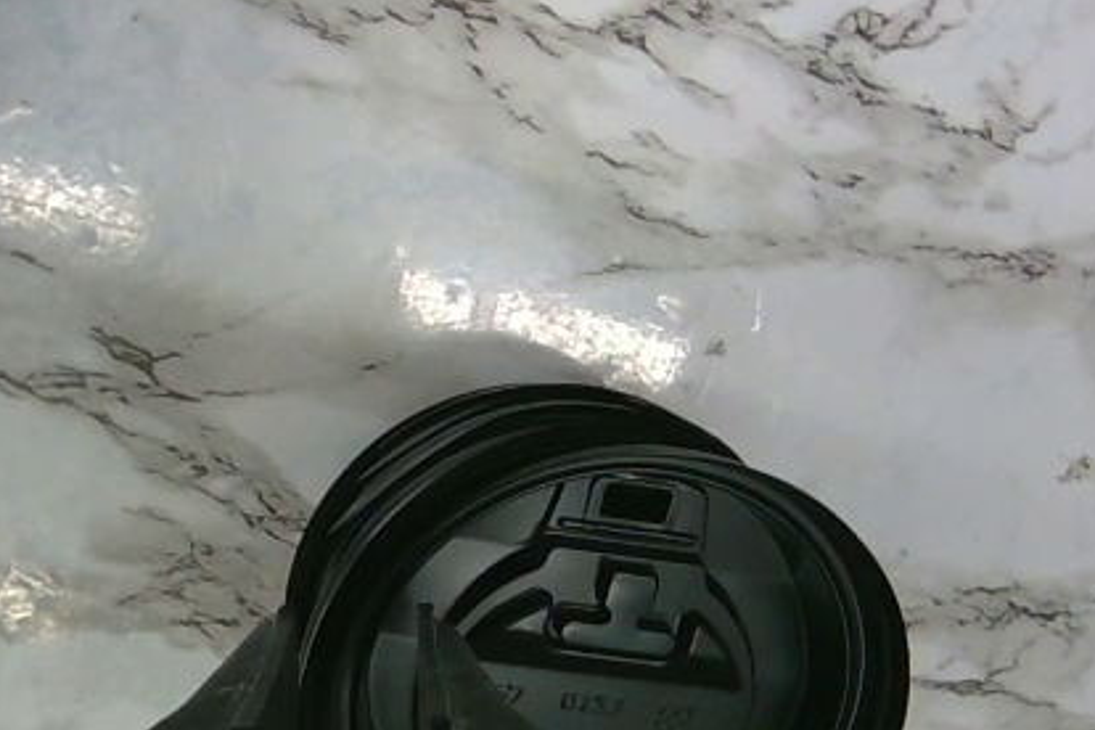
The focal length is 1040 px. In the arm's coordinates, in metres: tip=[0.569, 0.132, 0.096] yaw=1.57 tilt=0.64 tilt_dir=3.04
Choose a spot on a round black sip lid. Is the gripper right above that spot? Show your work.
Round black sip lid: at (659, 599)
Spot straight below the gripper: (351, 593)
Offset right in the image ≈ 0.052 m
Offset up in the image ≈ -0.002 m
Image right, in the arm's axes = (cos(yaw), sin(yaw)) = (cos(1.57), sin(1.57)) = (0.001, 1.000)
Image up, in the arm's axes = (-sin(yaw), cos(yaw)) = (-1.000, 0.001)
Move = offset right * image right + offset up * image up = 0.052 * (0.001, 1.000) + (-0.002) * (-1.000, 0.001) = (0.002, 0.052) m
New position = tip + move = (0.569, 0.132) + (0.002, 0.052) = (0.571, 0.184) m
Distance to move = sqrt(0.002^2 + 0.052^2) = 0.052 m
Lined up (within 0.02 m)? 0.052 >= 0.02, so no
